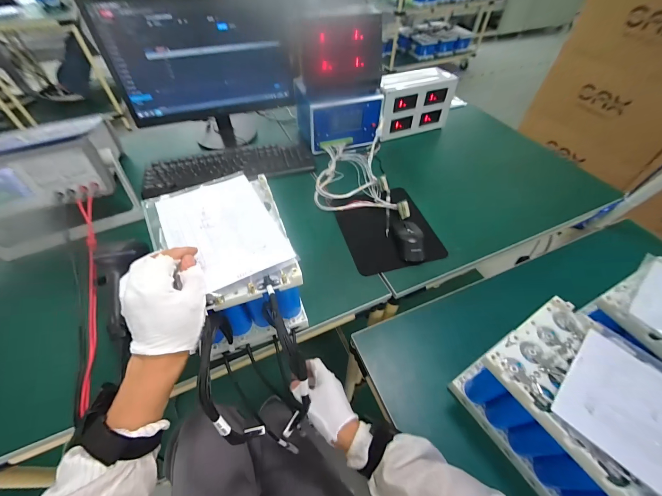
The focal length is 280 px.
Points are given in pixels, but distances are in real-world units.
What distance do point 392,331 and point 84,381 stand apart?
50.3 cm

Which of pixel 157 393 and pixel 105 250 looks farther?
pixel 105 250

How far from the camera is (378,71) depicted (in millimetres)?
729

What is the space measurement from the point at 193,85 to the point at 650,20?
1832 millimetres

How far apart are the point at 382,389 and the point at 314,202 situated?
427mm

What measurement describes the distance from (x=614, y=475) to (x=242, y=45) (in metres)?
1.025

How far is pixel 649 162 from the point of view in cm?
132.0

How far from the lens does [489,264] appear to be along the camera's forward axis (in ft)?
3.505

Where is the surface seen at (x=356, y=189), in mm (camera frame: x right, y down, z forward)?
(66, -150, 731)

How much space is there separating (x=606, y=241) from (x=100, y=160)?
1094 millimetres

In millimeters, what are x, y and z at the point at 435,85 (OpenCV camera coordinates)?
(293, -457, 800)

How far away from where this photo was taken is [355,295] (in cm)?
56.1

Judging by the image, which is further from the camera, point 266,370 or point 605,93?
point 605,93

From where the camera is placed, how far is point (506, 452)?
436 millimetres

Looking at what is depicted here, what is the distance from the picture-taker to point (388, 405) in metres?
0.492

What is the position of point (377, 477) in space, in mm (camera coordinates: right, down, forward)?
(64, 319, 394)

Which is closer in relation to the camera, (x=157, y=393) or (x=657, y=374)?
(x=157, y=393)

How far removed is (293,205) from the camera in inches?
26.74

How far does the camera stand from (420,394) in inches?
19.72

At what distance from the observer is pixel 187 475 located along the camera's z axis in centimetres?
43.6

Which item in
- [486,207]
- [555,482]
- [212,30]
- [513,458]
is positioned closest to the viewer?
[555,482]

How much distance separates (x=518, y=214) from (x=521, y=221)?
0.026m

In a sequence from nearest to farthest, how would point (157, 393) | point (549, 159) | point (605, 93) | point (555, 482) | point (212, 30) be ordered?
point (157, 393) → point (555, 482) → point (212, 30) → point (549, 159) → point (605, 93)
